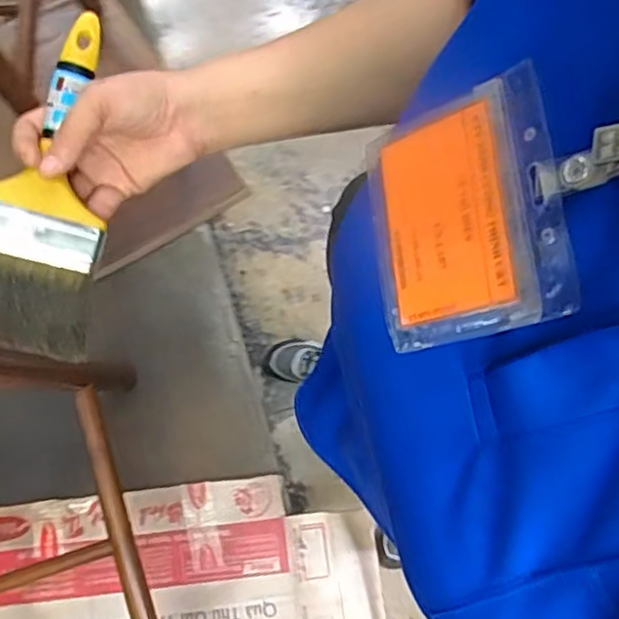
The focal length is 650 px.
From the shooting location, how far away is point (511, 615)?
0.845ft

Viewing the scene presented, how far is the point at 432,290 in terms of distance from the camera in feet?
0.91

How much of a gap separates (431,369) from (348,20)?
0.28 meters

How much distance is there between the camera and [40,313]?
0.42m

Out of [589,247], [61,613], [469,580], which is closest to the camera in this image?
[589,247]

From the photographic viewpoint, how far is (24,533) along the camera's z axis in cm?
97.9

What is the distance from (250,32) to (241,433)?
1.10m

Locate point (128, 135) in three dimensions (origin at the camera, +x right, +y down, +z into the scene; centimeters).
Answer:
(-13.1, -12.5, 46.0)

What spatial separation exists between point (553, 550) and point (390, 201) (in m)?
0.15

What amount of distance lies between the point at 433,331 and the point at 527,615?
0.368ft

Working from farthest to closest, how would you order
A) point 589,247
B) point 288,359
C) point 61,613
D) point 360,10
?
point 288,359 > point 61,613 > point 360,10 > point 589,247

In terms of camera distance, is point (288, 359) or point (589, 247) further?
point (288, 359)

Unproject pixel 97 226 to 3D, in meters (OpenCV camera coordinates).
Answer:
(-0.149, -0.058, 0.448)

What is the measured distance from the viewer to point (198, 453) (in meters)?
1.02

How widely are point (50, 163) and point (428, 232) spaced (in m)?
0.27

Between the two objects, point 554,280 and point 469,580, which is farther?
point 469,580

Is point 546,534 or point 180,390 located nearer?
point 546,534

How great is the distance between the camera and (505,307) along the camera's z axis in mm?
256

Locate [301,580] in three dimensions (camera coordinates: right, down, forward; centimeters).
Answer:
(-1.4, 40.8, 99.1)

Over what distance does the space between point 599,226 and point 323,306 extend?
1.28 m

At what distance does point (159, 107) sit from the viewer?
0.45 meters

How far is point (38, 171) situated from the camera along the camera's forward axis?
0.43 m

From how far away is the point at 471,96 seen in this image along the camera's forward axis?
276 millimetres
